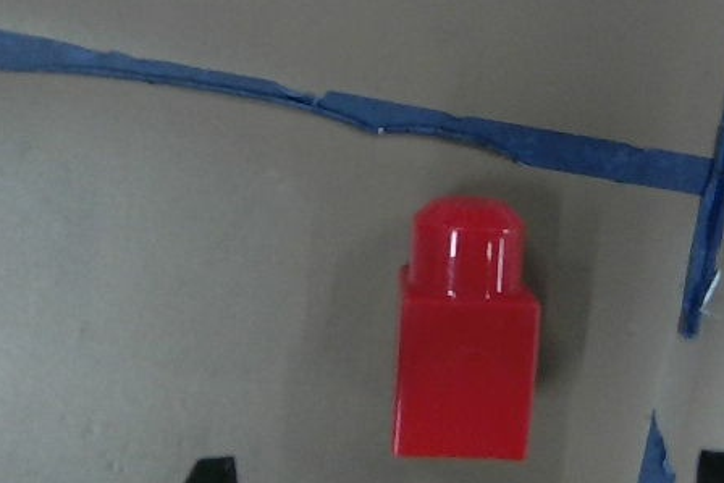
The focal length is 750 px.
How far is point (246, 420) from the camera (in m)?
0.199
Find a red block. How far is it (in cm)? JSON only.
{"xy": [471, 317], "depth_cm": 16.6}
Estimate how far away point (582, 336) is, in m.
0.200
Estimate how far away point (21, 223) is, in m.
0.190
